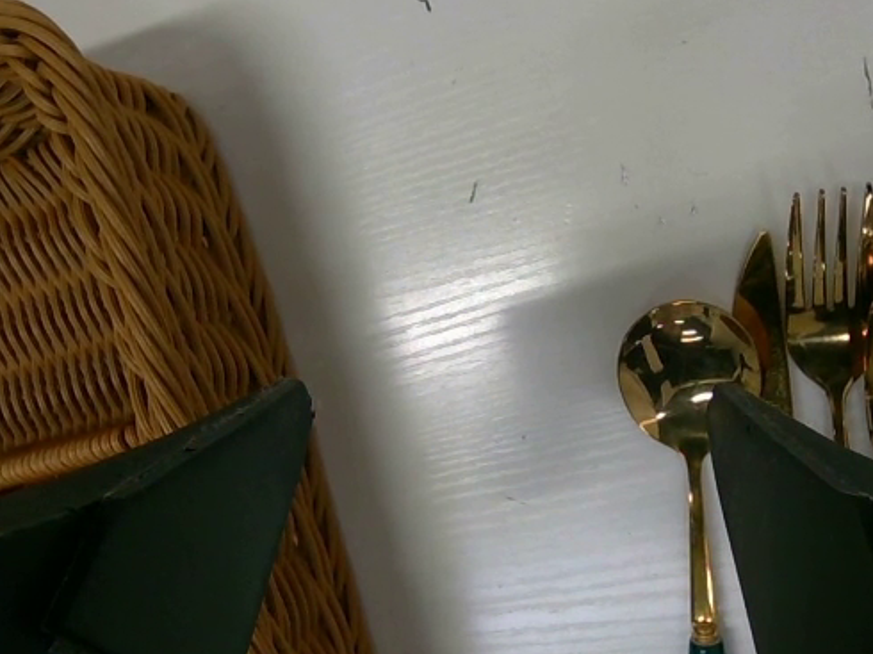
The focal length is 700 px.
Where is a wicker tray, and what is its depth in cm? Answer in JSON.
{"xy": [111, 309], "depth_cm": 18.2}
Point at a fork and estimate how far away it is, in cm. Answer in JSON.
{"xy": [824, 323], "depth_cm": 19.2}
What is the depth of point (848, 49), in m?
0.19
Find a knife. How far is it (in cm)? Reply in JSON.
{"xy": [756, 294], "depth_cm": 19.8}
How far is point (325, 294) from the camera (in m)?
0.23
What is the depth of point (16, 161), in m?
0.25
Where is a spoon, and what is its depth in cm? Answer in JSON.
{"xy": [685, 348], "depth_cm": 19.1}
